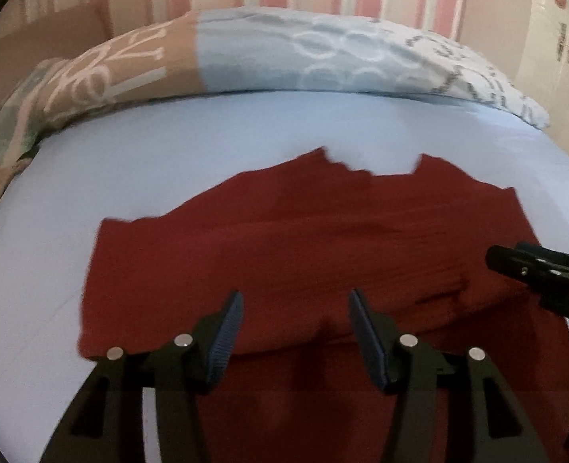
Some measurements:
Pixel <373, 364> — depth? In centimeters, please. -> 7.5
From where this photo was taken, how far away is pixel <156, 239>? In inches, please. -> 8.0
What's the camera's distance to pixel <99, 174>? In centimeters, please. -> 28.5
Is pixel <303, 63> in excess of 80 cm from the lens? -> no
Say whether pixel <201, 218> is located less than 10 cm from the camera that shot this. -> no
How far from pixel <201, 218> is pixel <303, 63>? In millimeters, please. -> 367
